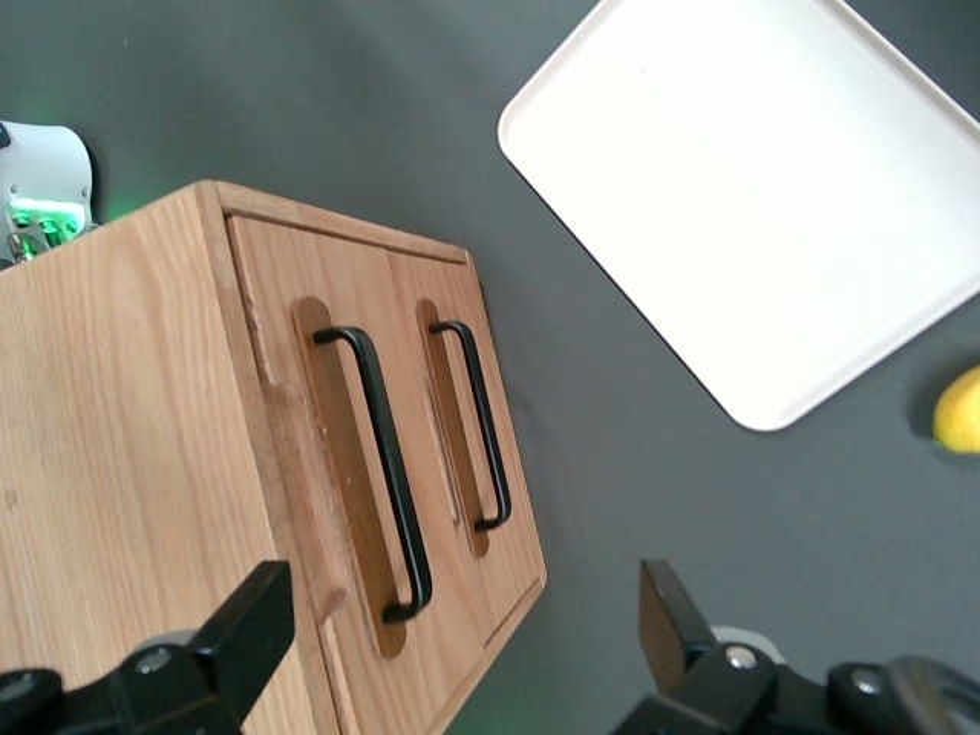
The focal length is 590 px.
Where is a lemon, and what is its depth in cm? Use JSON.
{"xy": [957, 406], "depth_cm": 42.0}
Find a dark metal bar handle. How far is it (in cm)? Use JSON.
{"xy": [395, 478], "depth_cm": 33.1}
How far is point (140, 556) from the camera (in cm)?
31.8
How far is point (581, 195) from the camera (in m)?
0.547
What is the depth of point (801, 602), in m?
0.504
